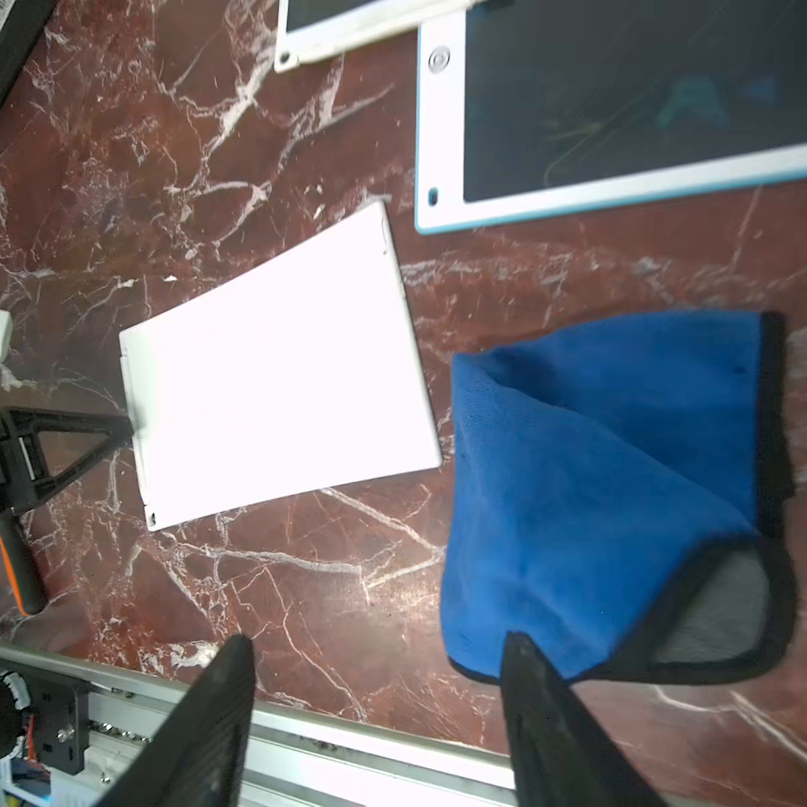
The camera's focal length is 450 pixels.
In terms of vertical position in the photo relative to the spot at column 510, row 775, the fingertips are further up.
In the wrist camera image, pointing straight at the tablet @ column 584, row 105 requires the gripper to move up.
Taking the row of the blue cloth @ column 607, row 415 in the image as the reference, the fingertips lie below it.
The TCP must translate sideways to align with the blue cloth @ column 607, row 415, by 11 cm right.
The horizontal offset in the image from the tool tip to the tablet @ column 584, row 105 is 10 cm right.
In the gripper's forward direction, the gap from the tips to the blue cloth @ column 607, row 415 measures 13 cm.
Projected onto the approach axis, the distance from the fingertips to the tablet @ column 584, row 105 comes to 21 cm.
